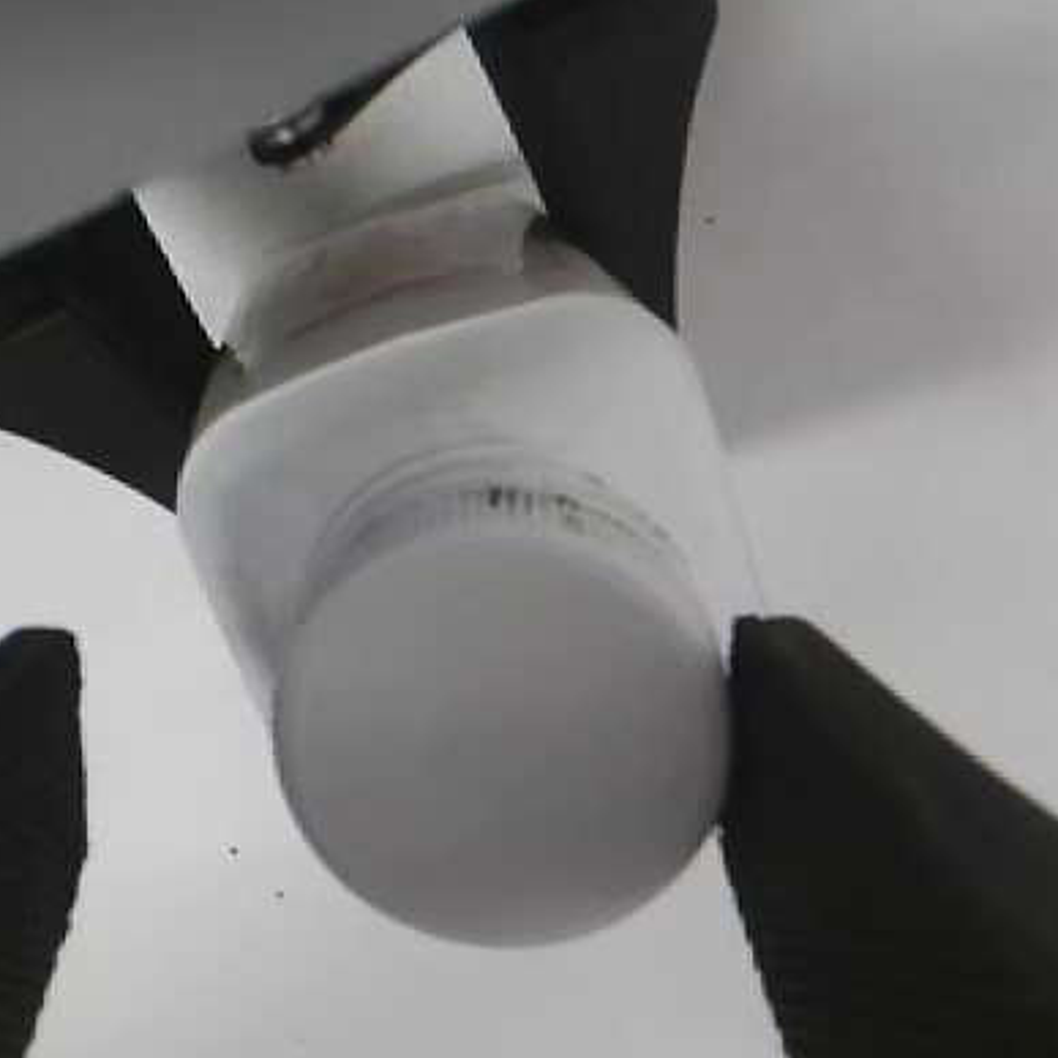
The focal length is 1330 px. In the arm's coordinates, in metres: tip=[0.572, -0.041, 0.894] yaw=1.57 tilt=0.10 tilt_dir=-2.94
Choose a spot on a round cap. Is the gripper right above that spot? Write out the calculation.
Round cap: pixel (503, 740)
Going straight down, the gripper lands at: (408, 724)
Gap right in the image ≈ 0.008 m
Gap up in the image ≈ 0.002 m
Image right, in the arm's axes = (cos(yaw), sin(yaw)) = (cos(1.57), sin(1.57)) = (0.001, 1.000)
Image up, in the arm's axes = (-sin(yaw), cos(yaw)) = (-1.000, 0.001)
Move = gap right × image right + gap up × image up = 0.008 × (0.001, 1.000) + 0.002 × (-1.000, 0.001) = (-0.002, 0.008) m
Goal = tip + move = (0.572, -0.041) + (-0.002, 0.008) = (0.570, -0.033) m
Length of the move = √((-0.002)² + 0.008²) = 0.008 m
Lined up (within 0.02 m)? 0.008 < 0.02, so yes
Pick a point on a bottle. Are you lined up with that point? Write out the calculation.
Bottle: pixel (459, 519)
Going straight down, the gripper lands at: (408, 724)
Gap right in the image ≈ 0.004 m
Gap up in the image ≈ 0.021 m
Image right, in the arm's axes = (cos(yaw), sin(yaw)) = (cos(1.57), sin(1.57)) = (0.001, 1.000)
Image up, in the arm's axes = (-sin(yaw), cos(yaw)) = (-1.000, 0.001)
Move = gap right × image right + gap up × image up = 0.004 × (0.001, 1.000) + 0.021 × (-1.000, 0.001) = (-0.021, 0.004) m
Goal = tip + move = (0.572, -0.041) + (-0.021, 0.004) = (0.551, -0.037) m
Length of the move = √((-0.021)² + 0.004²) = 0.021 m
Lined up (within 0.02 m)? 0.021 ≥ 0.02, so no
